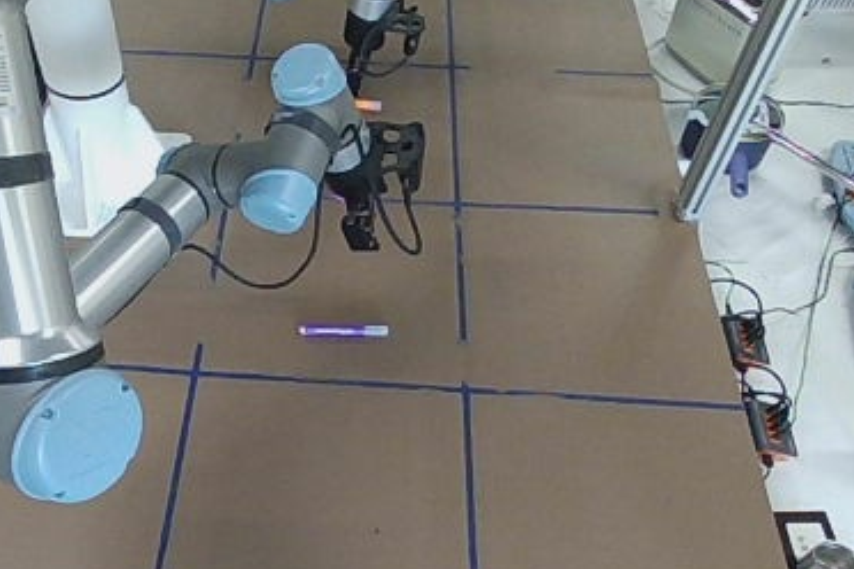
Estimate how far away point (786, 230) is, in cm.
157.8
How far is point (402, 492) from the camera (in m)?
1.14
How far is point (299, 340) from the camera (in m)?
1.29
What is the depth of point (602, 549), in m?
1.09
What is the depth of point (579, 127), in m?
1.59
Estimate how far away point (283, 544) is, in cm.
109.4
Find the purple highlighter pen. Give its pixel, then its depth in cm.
(311, 329), 129.5 cm
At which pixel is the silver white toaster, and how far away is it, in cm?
(717, 3), 174.1 cm
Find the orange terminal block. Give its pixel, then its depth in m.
(767, 416), 1.287 m
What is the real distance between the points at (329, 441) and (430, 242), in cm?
42.4
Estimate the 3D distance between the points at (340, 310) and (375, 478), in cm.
30.5
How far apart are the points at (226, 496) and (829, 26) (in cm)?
185.7
